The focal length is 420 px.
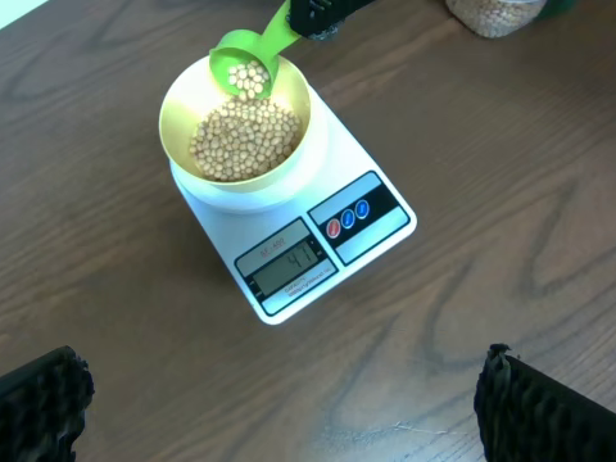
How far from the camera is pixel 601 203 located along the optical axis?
0.35 metres

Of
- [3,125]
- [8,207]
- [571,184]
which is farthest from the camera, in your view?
[3,125]

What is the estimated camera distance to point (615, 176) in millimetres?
362

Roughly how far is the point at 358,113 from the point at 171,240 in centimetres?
21.2

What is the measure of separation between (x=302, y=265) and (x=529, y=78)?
27.9 centimetres

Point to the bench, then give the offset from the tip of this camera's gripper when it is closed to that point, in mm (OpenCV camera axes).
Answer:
[28,193], offset (-272, -72, 303)

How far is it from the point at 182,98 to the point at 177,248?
129mm

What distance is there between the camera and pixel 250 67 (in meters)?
0.27

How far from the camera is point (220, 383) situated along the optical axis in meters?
0.33

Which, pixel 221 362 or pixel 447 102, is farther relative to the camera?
pixel 447 102

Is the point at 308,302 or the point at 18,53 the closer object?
the point at 308,302

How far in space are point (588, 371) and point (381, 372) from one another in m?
0.15

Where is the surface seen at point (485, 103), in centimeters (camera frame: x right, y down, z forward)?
(16.4, -11.8, 39.4)

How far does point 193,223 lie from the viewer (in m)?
0.38

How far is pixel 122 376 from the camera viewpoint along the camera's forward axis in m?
0.34

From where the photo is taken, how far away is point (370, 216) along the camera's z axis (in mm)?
347

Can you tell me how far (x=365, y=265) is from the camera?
0.35 metres

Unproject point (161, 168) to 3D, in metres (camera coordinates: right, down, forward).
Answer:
(-0.143, -0.060, 0.396)
